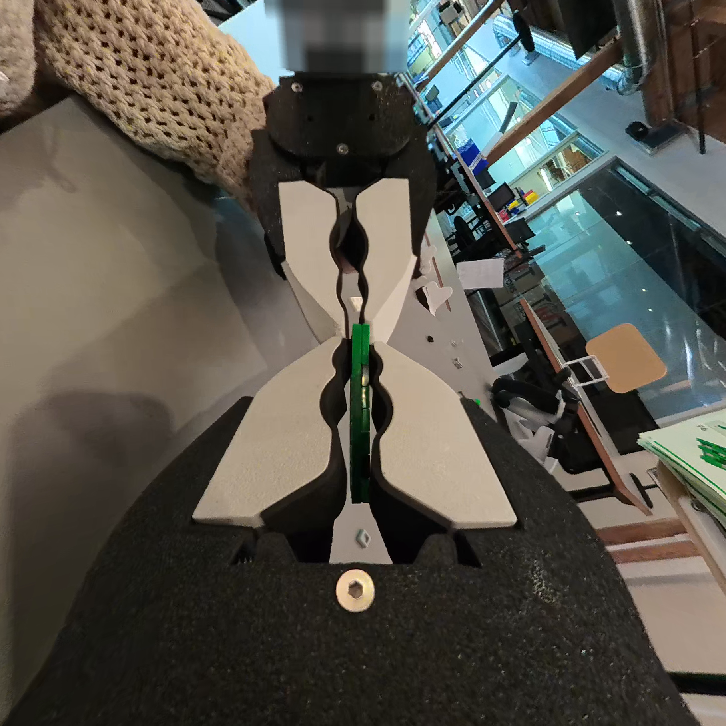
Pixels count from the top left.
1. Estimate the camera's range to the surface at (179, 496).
That's 6.6 cm.
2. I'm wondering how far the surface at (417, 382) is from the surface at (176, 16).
Best guess: 26.7 cm.
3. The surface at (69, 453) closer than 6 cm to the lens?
no
